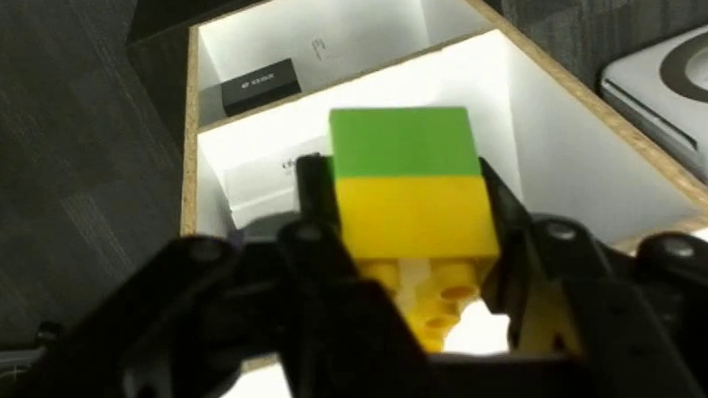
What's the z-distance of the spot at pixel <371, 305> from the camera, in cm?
Approximately 10.1cm.
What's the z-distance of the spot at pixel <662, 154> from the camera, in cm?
Approximately 34.8cm.
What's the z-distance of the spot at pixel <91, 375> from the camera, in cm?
Approximately 9.0cm.
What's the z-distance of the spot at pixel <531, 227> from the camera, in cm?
Approximately 13.7cm.
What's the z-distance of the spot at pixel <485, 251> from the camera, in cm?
Approximately 14.4cm.
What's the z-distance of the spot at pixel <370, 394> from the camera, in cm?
Approximately 8.3cm.
